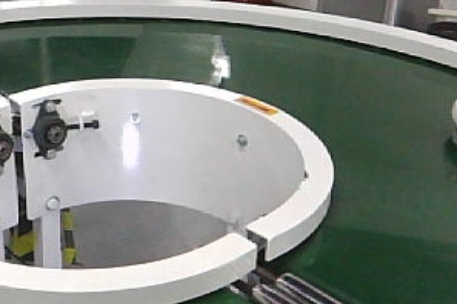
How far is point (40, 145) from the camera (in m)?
1.289
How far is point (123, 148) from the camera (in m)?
1.369
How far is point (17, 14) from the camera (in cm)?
176.5
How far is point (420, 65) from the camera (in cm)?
156.4
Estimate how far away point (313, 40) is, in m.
1.680
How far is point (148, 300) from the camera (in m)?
0.807
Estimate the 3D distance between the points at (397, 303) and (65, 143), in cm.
66.6
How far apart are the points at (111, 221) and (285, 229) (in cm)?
152.8
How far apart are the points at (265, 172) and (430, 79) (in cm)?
54.6
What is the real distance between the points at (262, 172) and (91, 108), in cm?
31.8
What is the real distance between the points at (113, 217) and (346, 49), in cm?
101.1
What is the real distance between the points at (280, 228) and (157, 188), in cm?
50.7
